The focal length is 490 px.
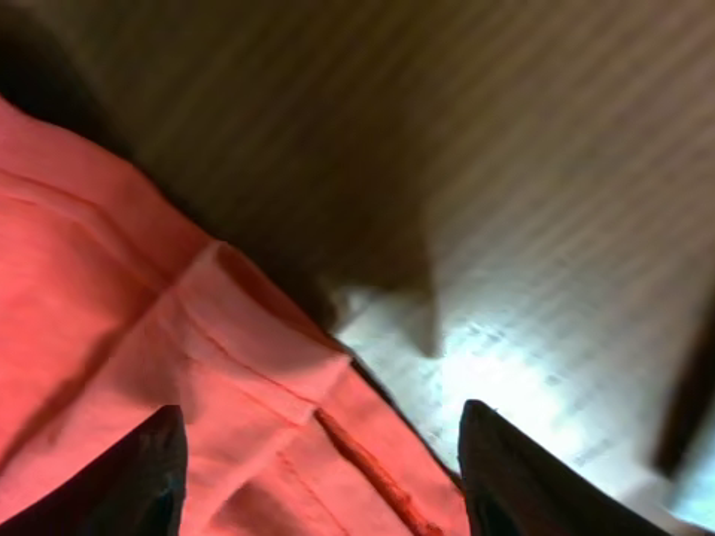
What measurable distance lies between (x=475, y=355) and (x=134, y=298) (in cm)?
7.6

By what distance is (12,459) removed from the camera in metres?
0.12

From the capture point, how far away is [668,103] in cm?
9.1

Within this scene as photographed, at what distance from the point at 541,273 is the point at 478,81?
4.1 centimetres

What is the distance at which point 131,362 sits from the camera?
100mm

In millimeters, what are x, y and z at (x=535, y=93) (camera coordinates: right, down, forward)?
(32, -32, 90)

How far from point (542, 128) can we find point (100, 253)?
9.1 centimetres

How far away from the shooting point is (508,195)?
9.7 cm

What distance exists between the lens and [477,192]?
0.10m

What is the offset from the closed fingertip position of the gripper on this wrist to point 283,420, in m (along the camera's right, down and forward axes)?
(-0.008, -0.002, 0.008)

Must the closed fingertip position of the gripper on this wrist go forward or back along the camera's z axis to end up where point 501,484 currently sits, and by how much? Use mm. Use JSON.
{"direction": "back", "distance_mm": 18}

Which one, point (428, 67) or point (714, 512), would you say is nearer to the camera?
point (428, 67)

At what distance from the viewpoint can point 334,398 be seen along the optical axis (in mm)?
110

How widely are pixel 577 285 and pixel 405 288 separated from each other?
0.116 ft

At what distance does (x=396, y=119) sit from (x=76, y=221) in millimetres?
67

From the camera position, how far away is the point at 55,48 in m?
0.09

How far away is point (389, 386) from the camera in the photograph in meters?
0.11

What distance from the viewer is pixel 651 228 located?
10.0cm

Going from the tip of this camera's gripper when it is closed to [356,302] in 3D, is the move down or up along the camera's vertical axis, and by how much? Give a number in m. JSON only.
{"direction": "up", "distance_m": 0.027}

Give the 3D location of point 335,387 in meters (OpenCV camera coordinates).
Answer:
(-0.005, 0.027, 0.109)

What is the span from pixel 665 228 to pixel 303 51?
3.07 inches

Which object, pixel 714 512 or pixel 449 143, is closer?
pixel 449 143

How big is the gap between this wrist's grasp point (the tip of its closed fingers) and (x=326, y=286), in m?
0.03

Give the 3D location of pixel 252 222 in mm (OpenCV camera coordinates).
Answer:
(-22, -9, 98)
